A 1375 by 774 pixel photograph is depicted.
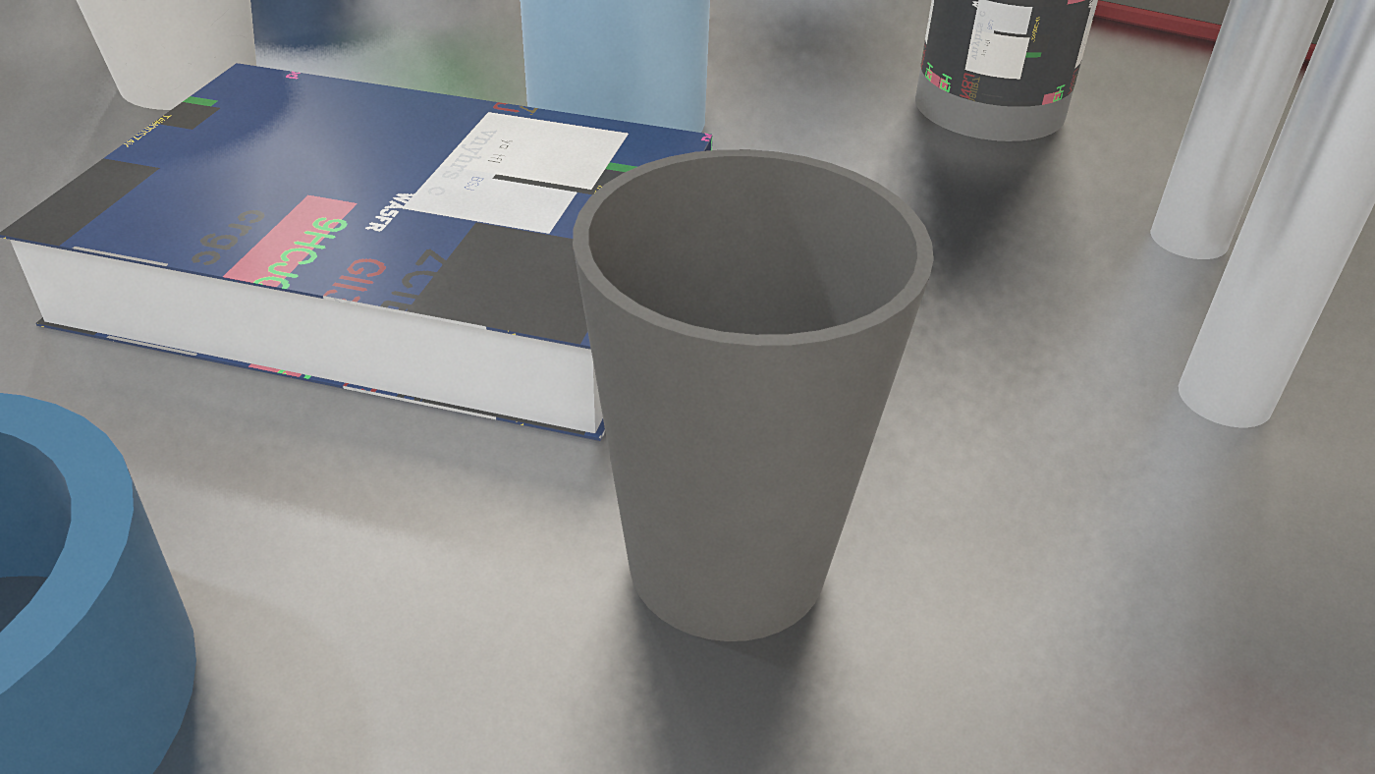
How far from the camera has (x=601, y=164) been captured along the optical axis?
0.357 m

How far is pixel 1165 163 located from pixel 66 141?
425 millimetres

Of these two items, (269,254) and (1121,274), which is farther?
(1121,274)

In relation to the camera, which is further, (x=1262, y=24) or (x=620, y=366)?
(x=1262, y=24)

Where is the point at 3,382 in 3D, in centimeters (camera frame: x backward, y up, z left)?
(-31.7, 0.1, 19.5)

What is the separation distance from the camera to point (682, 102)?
423 millimetres

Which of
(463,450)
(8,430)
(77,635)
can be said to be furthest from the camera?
(463,450)

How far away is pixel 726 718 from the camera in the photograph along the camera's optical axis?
24.0cm

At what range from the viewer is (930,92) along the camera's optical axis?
1.492 ft

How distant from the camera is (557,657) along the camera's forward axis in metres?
0.250

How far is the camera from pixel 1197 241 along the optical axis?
380 millimetres

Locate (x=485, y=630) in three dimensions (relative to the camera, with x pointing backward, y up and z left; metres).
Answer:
(-0.256, -0.056, 0.046)

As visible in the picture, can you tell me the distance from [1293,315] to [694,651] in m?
0.180

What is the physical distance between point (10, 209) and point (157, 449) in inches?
5.95

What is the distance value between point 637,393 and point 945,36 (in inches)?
11.43

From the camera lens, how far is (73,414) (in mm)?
237

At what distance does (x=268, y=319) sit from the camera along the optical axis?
12.27 inches
